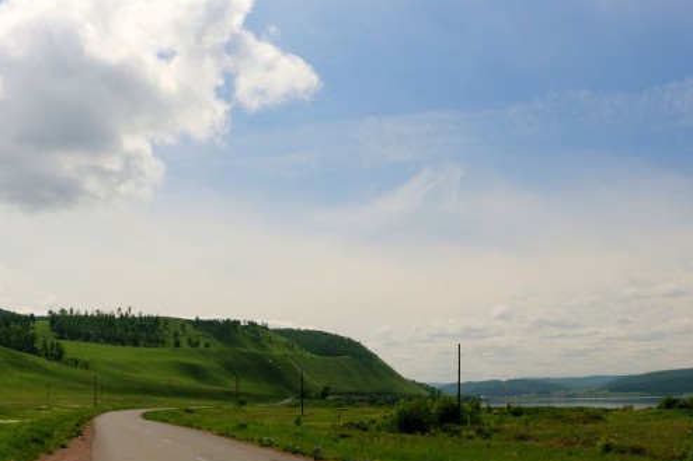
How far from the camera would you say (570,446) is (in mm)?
45532

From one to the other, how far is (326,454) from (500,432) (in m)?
33.4

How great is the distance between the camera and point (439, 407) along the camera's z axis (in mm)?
67318

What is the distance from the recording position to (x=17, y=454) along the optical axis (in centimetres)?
3190

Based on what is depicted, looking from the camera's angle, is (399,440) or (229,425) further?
(229,425)

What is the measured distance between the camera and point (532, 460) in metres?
32.3

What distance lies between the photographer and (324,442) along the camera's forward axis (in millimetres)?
38717

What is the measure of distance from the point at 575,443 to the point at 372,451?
23.0 metres

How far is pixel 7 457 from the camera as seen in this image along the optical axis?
98.1 feet

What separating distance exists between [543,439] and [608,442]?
9.82 meters

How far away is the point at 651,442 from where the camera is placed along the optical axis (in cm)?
4567

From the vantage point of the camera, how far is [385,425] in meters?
62.6

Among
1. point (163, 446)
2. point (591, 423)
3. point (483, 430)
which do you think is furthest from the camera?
point (591, 423)

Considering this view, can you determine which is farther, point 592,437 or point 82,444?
point 592,437

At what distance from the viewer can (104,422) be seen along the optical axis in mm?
75306

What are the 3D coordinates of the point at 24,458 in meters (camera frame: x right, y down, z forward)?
(-15.18, 10.86, 31.36)

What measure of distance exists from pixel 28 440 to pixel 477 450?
26.6m

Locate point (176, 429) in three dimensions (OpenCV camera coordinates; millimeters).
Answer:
(-15529, 18302, 59981)

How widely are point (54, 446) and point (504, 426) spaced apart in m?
44.2

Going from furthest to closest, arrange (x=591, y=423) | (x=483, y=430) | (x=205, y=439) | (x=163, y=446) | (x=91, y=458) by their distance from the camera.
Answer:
(x=591, y=423) > (x=483, y=430) > (x=205, y=439) > (x=163, y=446) > (x=91, y=458)

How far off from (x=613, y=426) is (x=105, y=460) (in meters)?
51.5

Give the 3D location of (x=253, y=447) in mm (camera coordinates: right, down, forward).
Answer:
(-5462, 12855, 38349)

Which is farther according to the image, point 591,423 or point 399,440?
point 591,423
